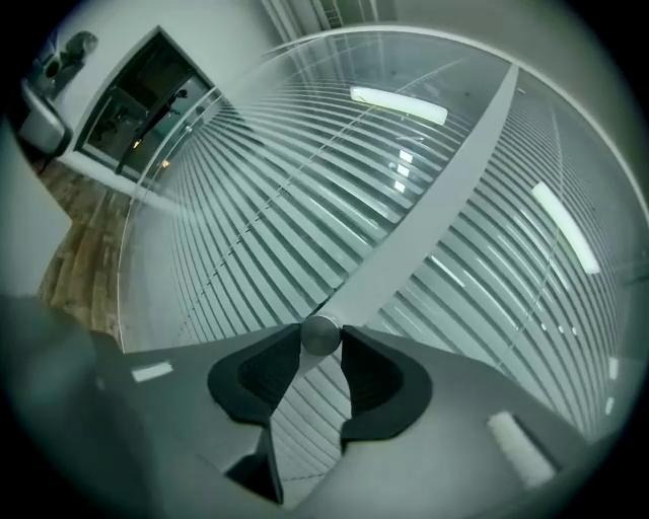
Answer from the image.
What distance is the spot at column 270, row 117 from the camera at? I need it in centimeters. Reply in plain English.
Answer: It's 26.7 cm away.
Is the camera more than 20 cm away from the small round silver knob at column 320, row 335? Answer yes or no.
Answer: No
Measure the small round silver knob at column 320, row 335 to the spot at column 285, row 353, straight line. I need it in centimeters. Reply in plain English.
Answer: That's roughly 3.1 cm.
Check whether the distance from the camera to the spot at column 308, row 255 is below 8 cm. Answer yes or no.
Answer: No
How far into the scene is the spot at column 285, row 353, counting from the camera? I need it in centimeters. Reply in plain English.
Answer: Depth: 8.1 cm.
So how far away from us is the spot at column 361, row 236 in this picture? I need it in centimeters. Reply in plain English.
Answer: About 15.3 cm from the camera.
